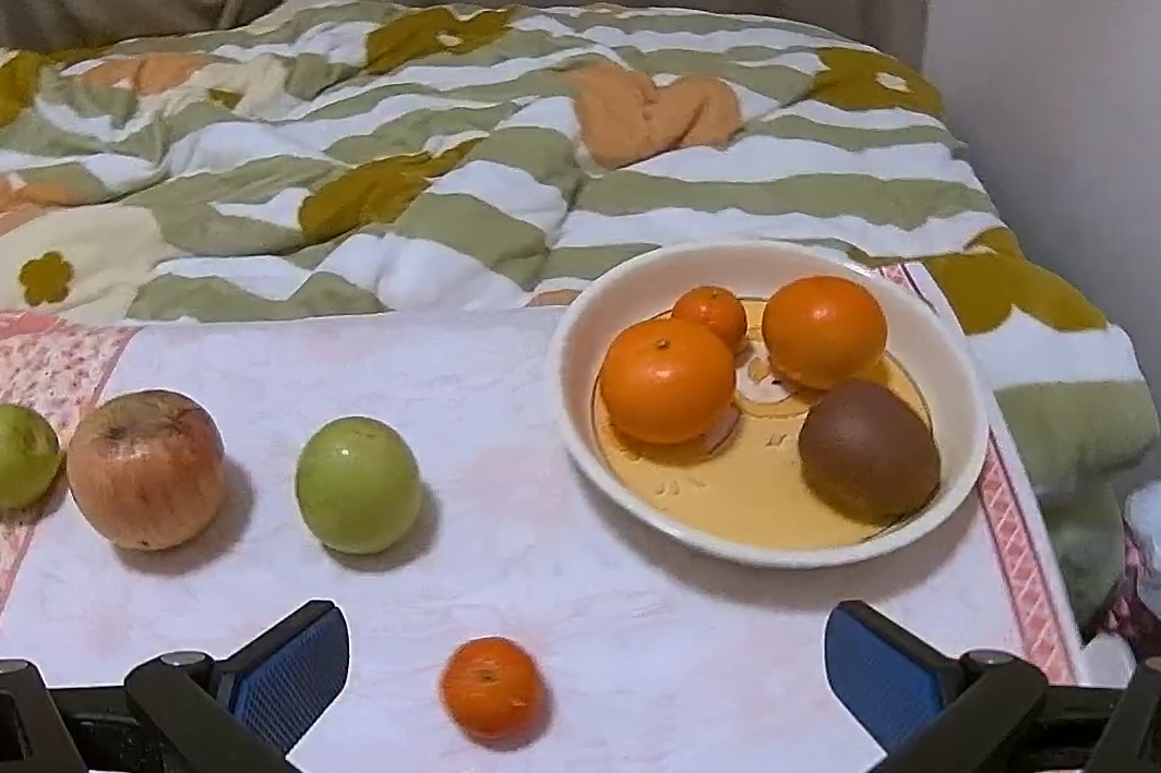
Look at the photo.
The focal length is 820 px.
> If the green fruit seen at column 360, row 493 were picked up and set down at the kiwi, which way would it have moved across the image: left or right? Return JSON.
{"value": "right"}
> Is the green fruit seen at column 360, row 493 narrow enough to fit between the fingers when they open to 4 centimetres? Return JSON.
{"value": false}
